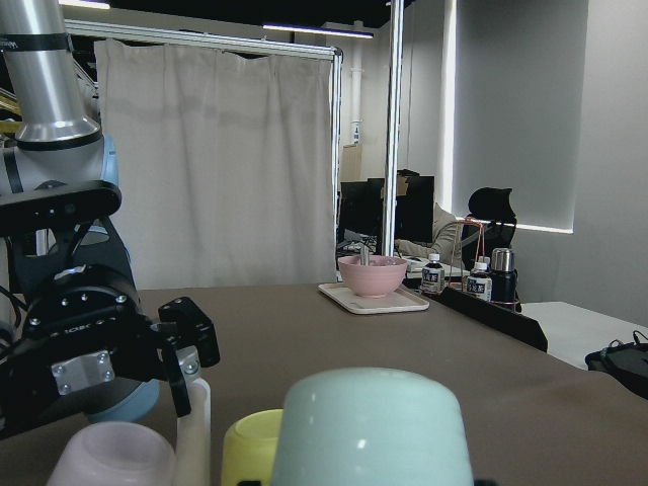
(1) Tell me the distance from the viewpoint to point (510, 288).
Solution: 122 centimetres
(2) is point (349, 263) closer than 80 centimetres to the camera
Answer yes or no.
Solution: no
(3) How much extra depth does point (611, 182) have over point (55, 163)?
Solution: 217 centimetres
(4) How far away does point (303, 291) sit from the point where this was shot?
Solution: 137 centimetres
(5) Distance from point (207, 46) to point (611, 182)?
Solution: 246 centimetres
